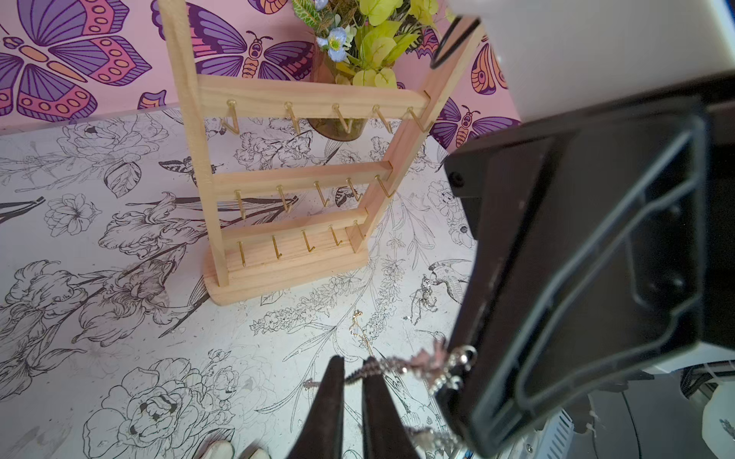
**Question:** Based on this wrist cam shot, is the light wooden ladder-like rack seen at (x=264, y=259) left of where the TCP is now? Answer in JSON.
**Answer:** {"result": true}

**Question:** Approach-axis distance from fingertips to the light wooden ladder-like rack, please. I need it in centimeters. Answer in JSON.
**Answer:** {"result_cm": 20.8}

